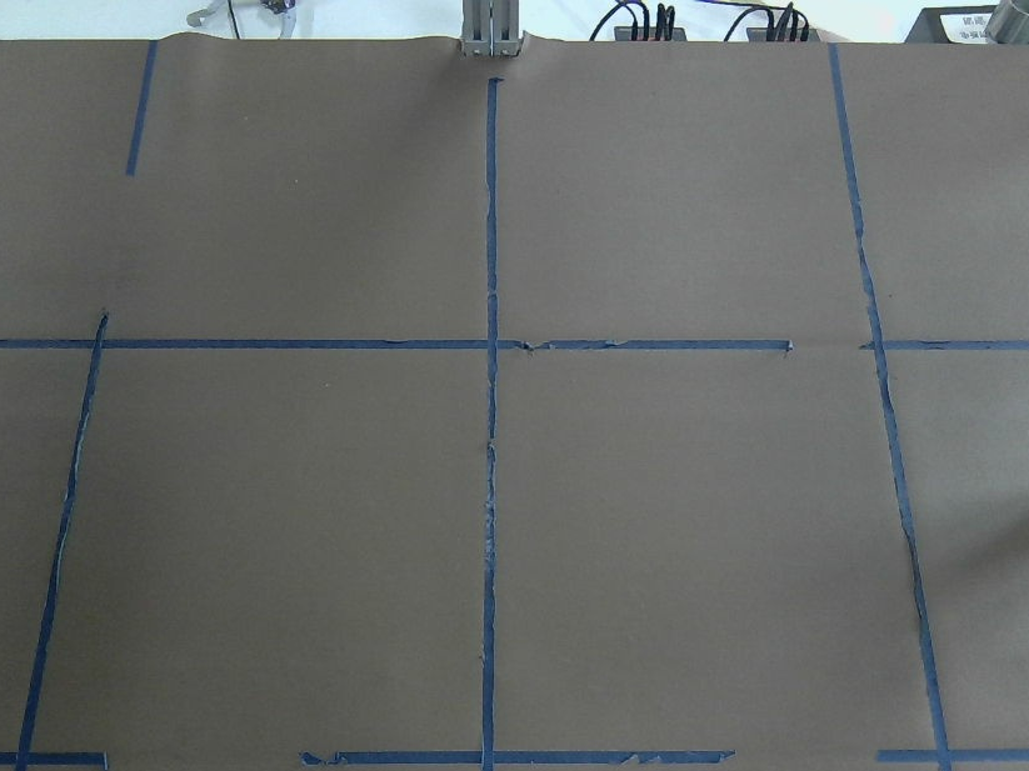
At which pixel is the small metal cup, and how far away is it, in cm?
(1013, 21), 107.3 cm
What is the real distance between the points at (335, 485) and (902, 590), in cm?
54.8
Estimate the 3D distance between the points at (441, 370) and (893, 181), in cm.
55.5
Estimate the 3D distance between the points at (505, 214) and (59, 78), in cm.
55.7
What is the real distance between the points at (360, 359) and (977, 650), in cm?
65.0
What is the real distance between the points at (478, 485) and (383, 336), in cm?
19.2
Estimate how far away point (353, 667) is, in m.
0.784
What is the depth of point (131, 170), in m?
0.971
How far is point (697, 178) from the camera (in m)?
0.974
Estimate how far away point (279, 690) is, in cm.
77.3
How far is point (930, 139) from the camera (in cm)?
99.1
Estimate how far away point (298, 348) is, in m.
0.898
